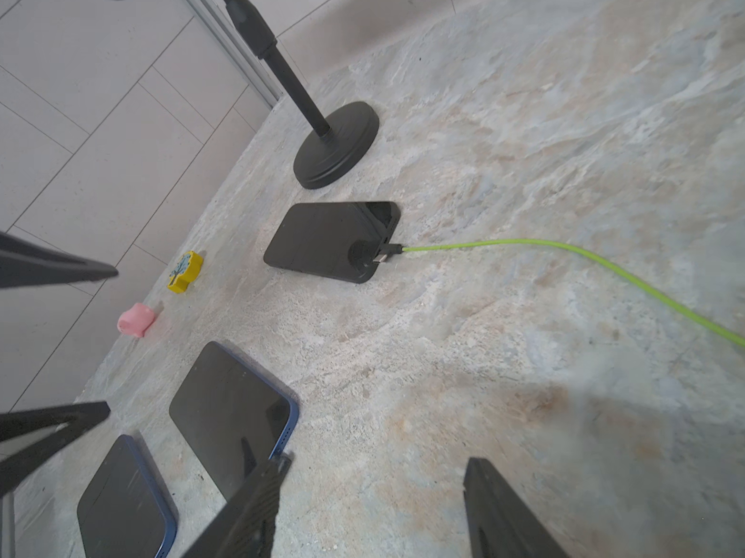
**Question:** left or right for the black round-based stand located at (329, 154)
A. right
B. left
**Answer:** B

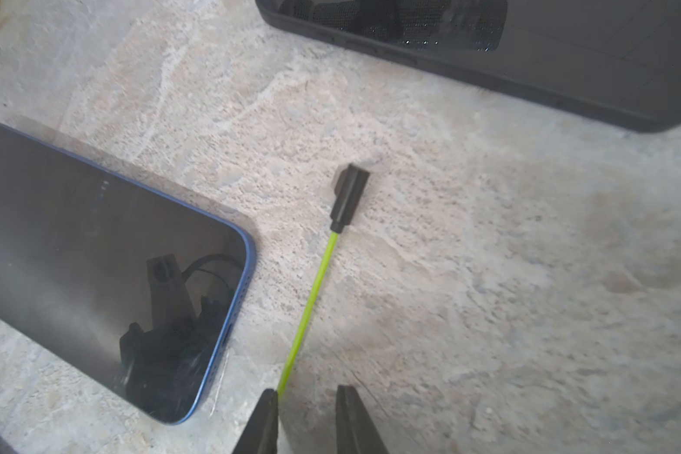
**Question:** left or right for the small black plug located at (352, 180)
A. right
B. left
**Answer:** A

